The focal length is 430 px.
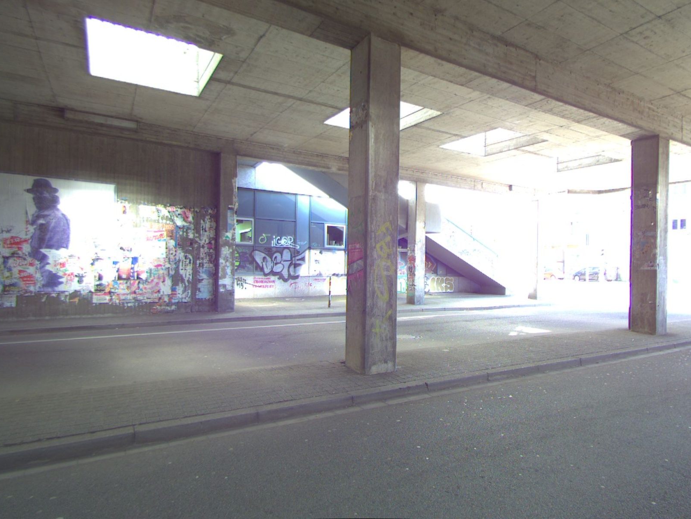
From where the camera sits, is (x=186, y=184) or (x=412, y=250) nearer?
(x=186, y=184)

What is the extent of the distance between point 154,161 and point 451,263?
14.2 metres

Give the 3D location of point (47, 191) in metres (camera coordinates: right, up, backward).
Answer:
(-7.19, 1.58, -10.66)

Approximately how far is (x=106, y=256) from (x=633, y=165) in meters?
12.8

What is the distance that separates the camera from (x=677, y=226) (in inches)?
1638

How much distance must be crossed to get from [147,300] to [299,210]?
7407 mm

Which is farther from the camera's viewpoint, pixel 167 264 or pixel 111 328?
pixel 167 264

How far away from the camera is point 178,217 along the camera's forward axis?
12.1 meters

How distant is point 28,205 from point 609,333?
13.2 m

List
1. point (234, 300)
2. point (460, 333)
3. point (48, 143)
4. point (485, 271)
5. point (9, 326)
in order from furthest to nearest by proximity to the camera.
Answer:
point (485, 271)
point (234, 300)
point (48, 143)
point (9, 326)
point (460, 333)

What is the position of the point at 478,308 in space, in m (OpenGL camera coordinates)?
(4.67, -1.63, -14.66)

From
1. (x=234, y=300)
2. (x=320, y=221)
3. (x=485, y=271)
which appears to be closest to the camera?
(x=234, y=300)

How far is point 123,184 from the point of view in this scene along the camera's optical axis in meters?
11.4

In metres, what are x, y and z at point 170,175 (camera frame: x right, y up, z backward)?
(-4.81, 2.21, -11.99)

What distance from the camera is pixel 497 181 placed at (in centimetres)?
1802

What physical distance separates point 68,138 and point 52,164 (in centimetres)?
73

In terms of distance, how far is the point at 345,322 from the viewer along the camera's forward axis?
5.52 m

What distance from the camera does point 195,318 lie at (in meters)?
11.1

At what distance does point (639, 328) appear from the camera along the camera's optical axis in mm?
8810

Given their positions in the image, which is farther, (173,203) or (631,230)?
(173,203)

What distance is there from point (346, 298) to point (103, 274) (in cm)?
845

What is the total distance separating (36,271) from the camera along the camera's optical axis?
10.6 meters

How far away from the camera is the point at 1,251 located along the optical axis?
33.6 feet
